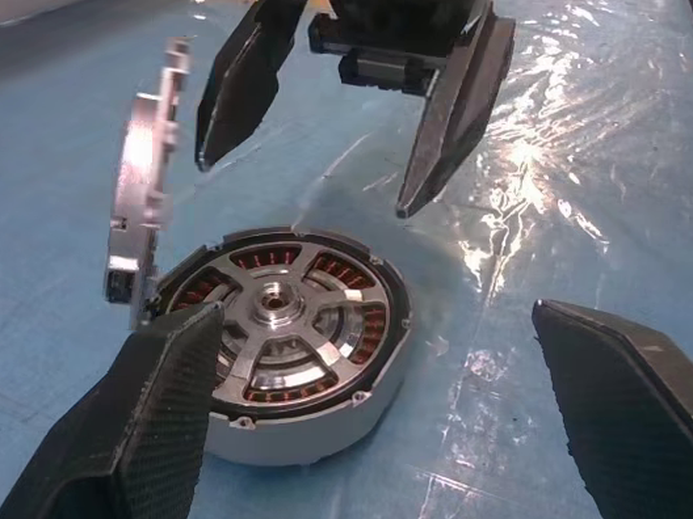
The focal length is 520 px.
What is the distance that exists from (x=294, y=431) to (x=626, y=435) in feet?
0.31

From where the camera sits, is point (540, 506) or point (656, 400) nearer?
point (656, 400)

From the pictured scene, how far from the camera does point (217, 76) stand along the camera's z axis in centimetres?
17.7

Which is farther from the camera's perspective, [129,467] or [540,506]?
[540,506]

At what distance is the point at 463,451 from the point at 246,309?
87mm

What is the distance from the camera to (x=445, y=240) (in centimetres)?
26.2

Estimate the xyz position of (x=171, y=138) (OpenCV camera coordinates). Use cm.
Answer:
(-4.1, -2.8, 12.0)

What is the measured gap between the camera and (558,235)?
0.873 ft

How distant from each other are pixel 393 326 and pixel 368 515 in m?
0.06

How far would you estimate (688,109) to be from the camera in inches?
15.49

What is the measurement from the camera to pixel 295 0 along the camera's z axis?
0.646 ft

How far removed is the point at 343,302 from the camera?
18.4cm

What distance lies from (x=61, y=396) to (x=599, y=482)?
177mm

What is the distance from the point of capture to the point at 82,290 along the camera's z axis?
9.02 inches

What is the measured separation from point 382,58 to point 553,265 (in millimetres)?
126

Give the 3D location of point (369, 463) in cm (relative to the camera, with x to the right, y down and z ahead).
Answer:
(0.8, 6.6, 16.7)

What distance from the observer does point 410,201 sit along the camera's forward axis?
148 mm

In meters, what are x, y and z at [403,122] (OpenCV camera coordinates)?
(0.041, -0.097, 0.371)

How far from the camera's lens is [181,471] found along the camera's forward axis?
3.03 inches

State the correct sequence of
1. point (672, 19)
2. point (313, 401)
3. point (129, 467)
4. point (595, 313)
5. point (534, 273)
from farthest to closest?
1. point (672, 19)
2. point (534, 273)
3. point (313, 401)
4. point (595, 313)
5. point (129, 467)

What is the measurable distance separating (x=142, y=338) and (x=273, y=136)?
291 millimetres

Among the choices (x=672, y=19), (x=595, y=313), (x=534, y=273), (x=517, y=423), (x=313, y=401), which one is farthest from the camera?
(x=672, y=19)
